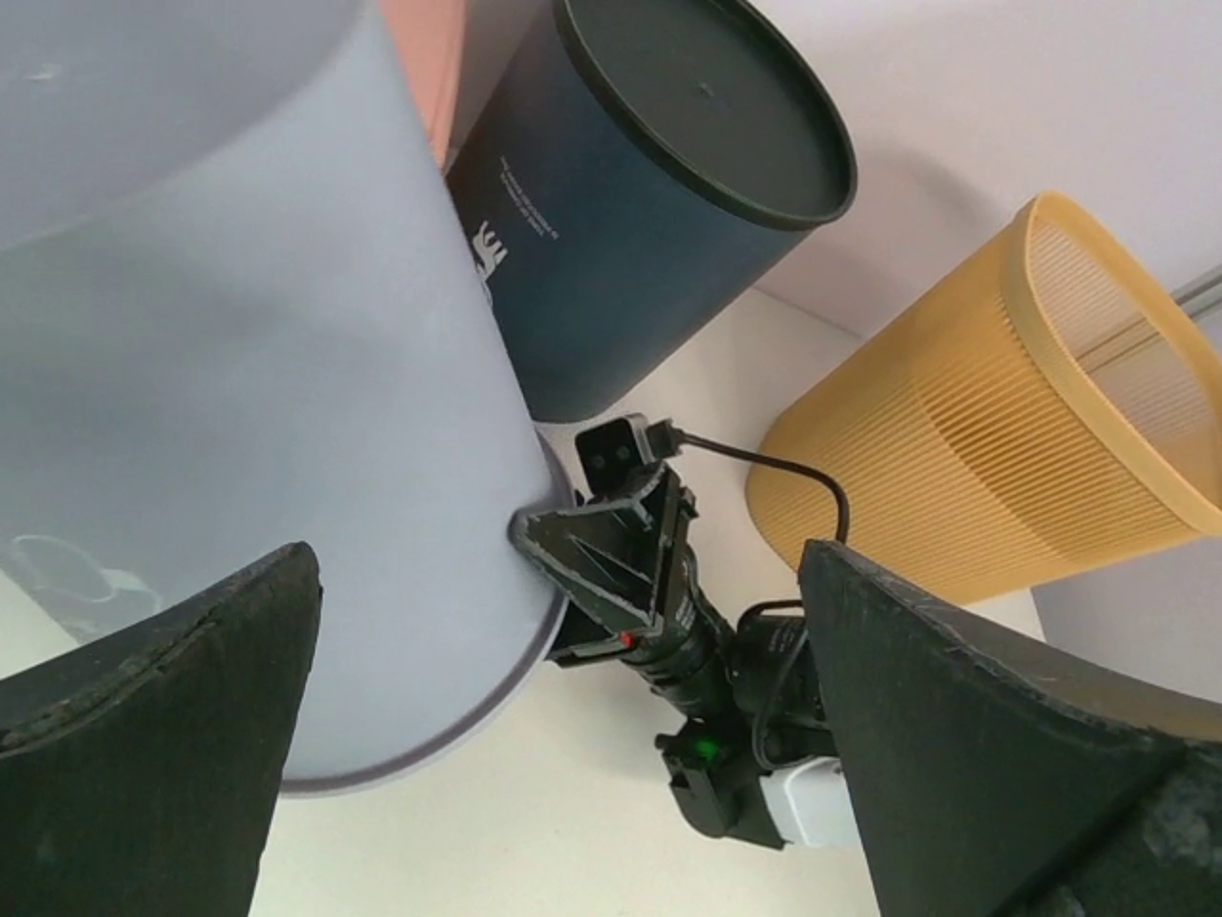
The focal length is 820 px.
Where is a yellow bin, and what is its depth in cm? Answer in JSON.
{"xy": [1028, 428], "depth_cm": 53.2}
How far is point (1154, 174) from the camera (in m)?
0.774
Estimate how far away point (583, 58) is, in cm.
43.9
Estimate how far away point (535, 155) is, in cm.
48.8
